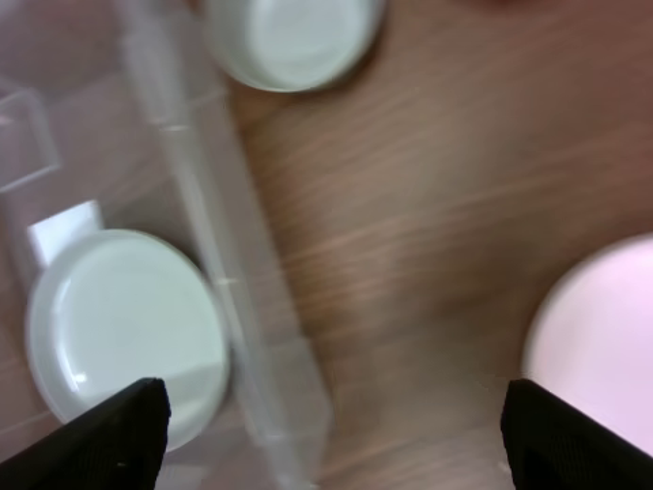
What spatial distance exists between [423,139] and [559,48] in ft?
0.35

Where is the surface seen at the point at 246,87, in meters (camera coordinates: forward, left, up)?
(0.350, 0.063, 0.125)

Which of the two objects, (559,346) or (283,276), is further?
(283,276)

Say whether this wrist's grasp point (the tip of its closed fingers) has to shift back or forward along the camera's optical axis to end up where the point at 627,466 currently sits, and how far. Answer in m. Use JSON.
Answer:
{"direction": "back", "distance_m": 0.036}

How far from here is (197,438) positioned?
14.82 inches

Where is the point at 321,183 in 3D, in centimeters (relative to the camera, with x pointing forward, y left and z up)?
(34.1, 0.4, 4.8)

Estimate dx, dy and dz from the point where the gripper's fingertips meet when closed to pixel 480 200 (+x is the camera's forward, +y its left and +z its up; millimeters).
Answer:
(221, -111, 66)

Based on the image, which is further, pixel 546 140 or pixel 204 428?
pixel 204 428

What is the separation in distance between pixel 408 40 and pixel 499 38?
63 mm

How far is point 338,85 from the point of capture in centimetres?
33.3

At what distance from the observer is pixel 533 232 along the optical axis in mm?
309

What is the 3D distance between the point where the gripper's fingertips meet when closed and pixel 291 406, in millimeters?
281

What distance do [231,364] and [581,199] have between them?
0.29 metres

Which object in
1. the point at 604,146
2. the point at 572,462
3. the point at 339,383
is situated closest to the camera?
the point at 572,462

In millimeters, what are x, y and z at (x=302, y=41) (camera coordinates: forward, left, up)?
(335, 18, 155)

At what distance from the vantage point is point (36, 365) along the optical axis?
37.2cm

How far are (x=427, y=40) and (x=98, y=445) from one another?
324mm

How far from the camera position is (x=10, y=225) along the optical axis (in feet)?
1.34

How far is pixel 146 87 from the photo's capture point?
0.37 metres

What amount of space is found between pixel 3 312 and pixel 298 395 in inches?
11.74

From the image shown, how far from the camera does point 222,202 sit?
0.36 meters

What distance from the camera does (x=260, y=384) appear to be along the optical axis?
36.1 cm

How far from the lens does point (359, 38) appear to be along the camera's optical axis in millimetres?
325

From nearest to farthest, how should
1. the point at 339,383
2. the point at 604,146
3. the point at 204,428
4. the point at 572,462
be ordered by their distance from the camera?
the point at 572,462 → the point at 604,146 → the point at 339,383 → the point at 204,428

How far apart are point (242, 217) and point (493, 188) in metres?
0.19

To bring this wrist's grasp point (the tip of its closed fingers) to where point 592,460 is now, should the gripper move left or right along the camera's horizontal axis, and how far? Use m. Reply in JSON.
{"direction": "right", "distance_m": 0.038}

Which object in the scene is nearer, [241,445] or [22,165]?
[241,445]
